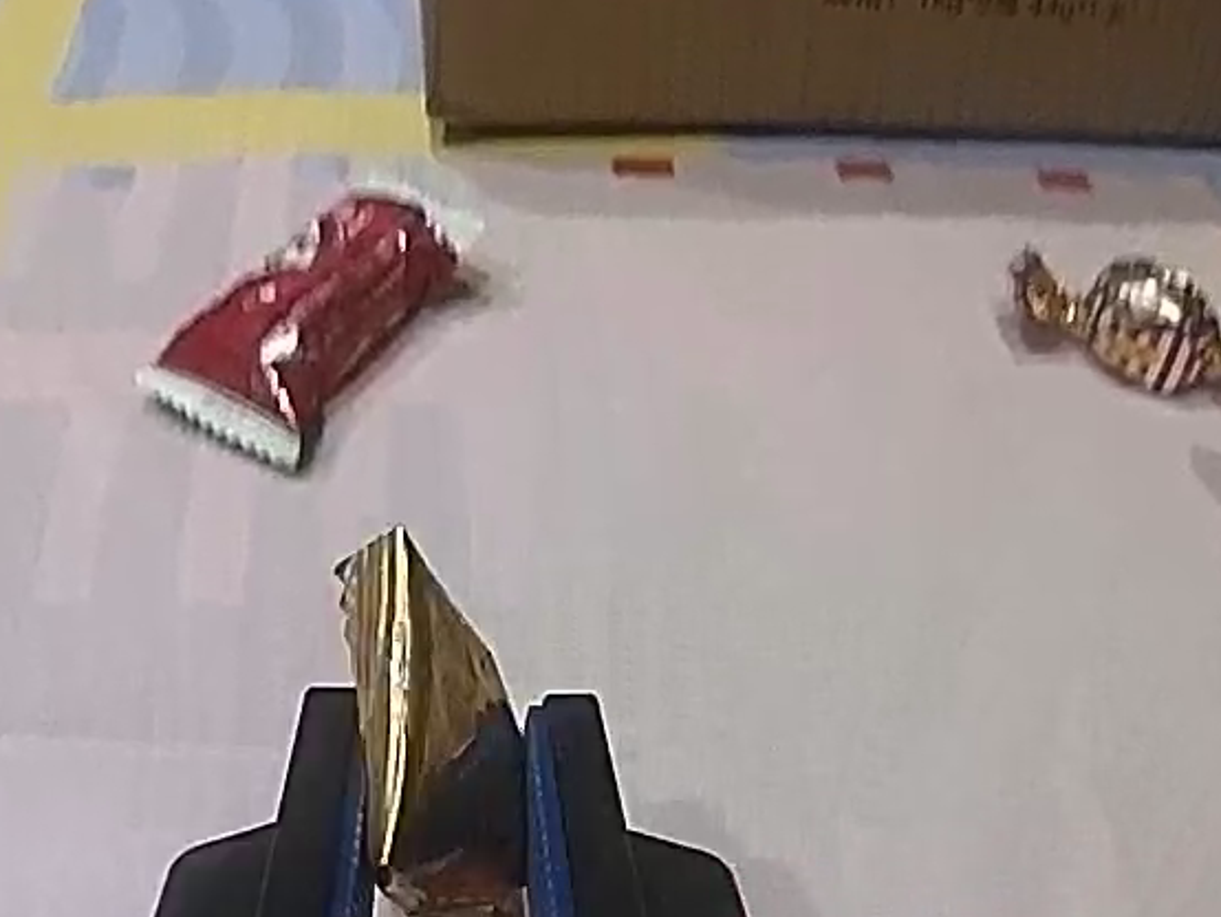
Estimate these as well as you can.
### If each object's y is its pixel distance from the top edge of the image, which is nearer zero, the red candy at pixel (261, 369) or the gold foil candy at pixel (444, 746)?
the red candy

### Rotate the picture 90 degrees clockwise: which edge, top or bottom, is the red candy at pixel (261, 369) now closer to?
top

